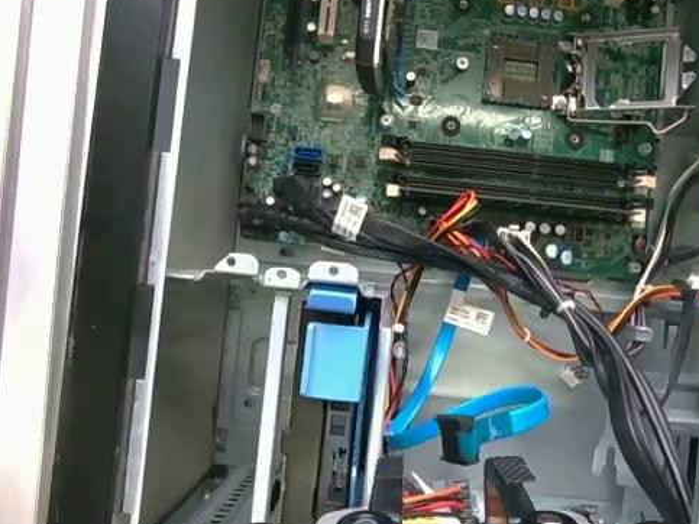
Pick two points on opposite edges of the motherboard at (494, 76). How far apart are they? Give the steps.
Actual span: about 24.2 cm
Edges: (260, 47), (666, 98)
Span in the image = sqrt((666 - 260)^2 + (98 - 47)^2) = 409 px
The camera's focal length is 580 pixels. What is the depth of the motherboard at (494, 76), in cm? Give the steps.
Depth = focal length * actual span / span in the image = 580 * 24.2 / 409 = 34.3 cm
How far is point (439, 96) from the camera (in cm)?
34.5
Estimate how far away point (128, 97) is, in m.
0.186
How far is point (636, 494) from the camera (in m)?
0.332
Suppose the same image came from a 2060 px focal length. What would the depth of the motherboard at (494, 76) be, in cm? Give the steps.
Depth = focal length * actual span / span in the image = 2060 * 24.2 / 409 = 121.9 cm
